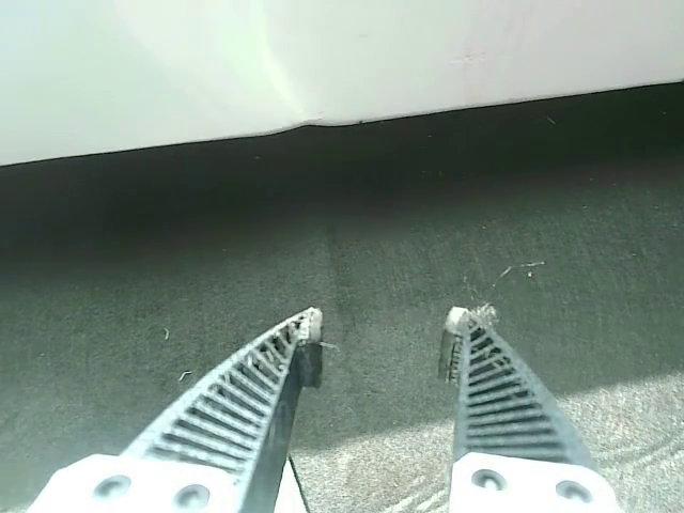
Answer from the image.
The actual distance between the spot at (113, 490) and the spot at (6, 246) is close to 37.7 centimeters.
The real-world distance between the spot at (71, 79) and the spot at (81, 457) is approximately 24.2 centimeters.
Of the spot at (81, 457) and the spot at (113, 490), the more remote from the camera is the spot at (81, 457).
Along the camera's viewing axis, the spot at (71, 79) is 31.3 centimeters out.
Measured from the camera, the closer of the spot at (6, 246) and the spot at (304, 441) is the spot at (304, 441).
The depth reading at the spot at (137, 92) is 33.6 centimeters.
